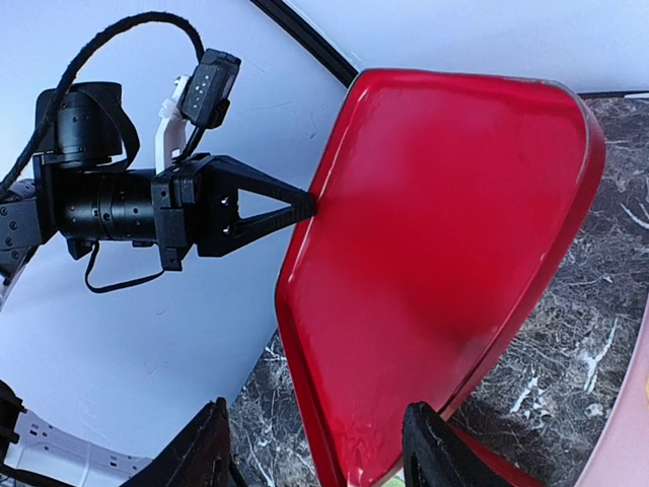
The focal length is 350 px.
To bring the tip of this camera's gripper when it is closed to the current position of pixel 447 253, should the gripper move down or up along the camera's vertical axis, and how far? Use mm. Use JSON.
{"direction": "up", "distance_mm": 48}

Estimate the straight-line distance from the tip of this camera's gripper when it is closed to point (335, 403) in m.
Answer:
0.10

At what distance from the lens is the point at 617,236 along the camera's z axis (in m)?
0.25

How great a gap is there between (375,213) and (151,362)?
529 millimetres

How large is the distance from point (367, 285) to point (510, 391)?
0.21 metres

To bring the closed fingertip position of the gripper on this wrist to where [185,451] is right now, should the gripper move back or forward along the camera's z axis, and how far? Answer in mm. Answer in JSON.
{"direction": "back", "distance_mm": 28}

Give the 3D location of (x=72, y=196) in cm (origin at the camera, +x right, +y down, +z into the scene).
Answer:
(-18.6, -3.7, 22.0)

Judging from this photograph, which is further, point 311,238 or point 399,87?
point 311,238

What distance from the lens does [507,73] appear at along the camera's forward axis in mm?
427

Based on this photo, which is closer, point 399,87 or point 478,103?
point 478,103

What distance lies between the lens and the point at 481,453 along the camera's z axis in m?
0.24

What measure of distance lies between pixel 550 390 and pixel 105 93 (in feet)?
1.43

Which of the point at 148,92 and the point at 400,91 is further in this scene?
the point at 148,92

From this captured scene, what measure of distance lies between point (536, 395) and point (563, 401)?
0.088ft

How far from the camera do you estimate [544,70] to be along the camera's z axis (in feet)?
1.24

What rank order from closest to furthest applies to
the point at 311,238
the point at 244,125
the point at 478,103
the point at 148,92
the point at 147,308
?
1. the point at 478,103
2. the point at 311,238
3. the point at 148,92
4. the point at 147,308
5. the point at 244,125

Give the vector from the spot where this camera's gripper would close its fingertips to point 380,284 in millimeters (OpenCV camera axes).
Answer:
(33, -31, 83)

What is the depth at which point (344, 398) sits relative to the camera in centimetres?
17.5

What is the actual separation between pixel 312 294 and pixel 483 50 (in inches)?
17.53

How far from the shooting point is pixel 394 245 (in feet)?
0.57

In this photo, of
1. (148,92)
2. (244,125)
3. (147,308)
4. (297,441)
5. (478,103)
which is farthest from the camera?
(244,125)

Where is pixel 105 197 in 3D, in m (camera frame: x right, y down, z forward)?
(-0.152, -0.034, 0.221)

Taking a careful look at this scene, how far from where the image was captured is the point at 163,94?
1.635 ft

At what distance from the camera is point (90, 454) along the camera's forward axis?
297 mm

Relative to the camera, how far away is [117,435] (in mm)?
518

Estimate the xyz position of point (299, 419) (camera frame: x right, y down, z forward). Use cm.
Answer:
(-2.2, 24.5, 44.5)
